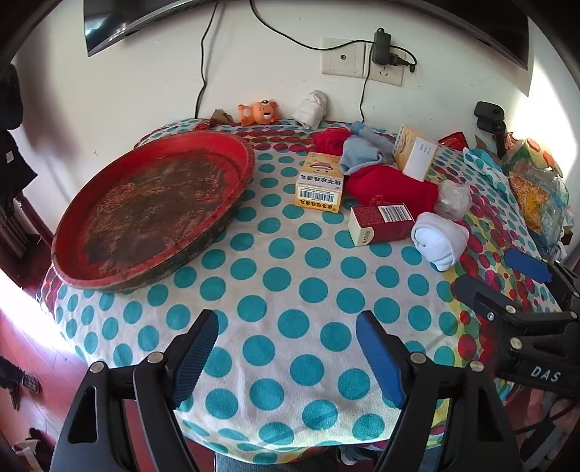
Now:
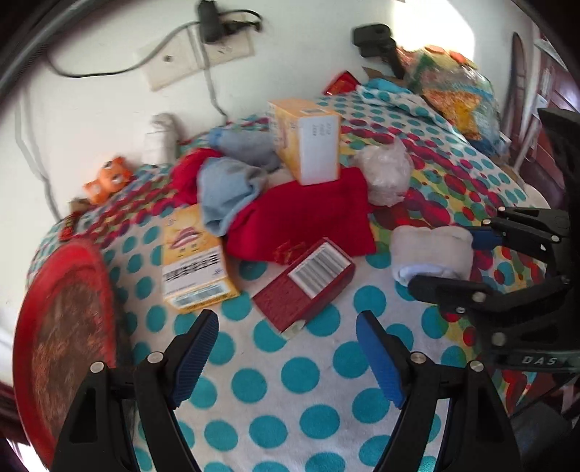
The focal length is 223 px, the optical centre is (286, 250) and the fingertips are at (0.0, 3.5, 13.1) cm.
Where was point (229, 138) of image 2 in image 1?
[366, 132]
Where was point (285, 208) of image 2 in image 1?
[389, 178]
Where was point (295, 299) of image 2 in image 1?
[376, 217]
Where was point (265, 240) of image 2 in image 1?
[370, 189]
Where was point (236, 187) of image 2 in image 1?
[370, 153]
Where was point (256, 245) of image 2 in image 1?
[364, 189]
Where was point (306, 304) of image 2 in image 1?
[381, 223]
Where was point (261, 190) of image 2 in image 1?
[382, 163]
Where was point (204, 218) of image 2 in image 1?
[341, 160]
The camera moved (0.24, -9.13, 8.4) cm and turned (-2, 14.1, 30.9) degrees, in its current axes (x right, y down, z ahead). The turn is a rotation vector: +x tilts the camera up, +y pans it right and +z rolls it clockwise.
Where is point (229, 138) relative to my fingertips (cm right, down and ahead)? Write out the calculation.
Same point in image 1: (366, 132)
Lens distortion: too large to triangulate
Depth by eye ~ 21.5 cm
Right of the camera ~ -6.2 cm
Down from the camera ~ -12.2 cm
Offset = (right, down, depth) - fingertips = (-6.2, -12.2, 21.5) - (0.0, 3.5, 13.1) = (-6.2, -15.7, 8.4) cm
Between the fingers? no
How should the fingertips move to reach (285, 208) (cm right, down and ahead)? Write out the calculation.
Same point in image 1: (389, 178)
Lens distortion: too large to triangulate
Depth by eye ~ 14.1 cm
Right of the camera = (x - centre x) * depth / focal length = (285 - 286) * 14.1 / 223 = -0.1 cm
Down from the camera = (y - centre y) * depth / focal length = (208 - 250) * 14.1 / 223 = -2.7 cm
Offset = (right, down, depth) - fingertips = (-0.1, -2.7, 14.1) - (0.0, 3.5, 13.1) = (-0.1, -6.2, 1.0) cm
Between the fingers? no
